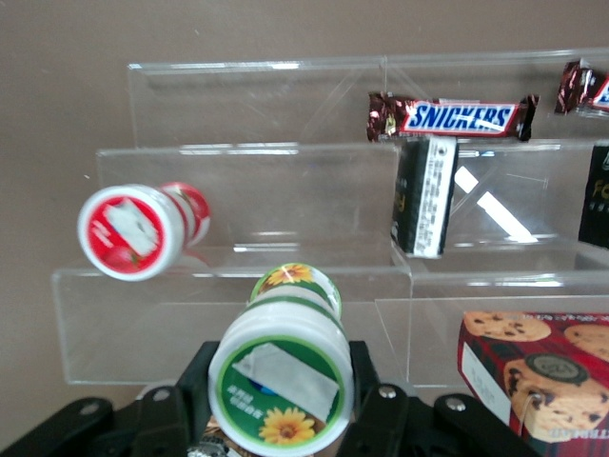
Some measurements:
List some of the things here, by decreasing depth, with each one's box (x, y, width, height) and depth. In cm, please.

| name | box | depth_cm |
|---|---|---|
| clear acrylic shelf | [128, 49, 481, 98] | 35.6 |
| Snickers bar | [367, 92, 172, 50] | 31.4 |
| Snickers bar | [555, 60, 54, 57] | 30.4 |
| black box | [391, 136, 68, 122] | 22.3 |
| red and white container | [78, 183, 132, 98] | 20.6 |
| red cookie box | [458, 311, 151, 146] | 16.2 |

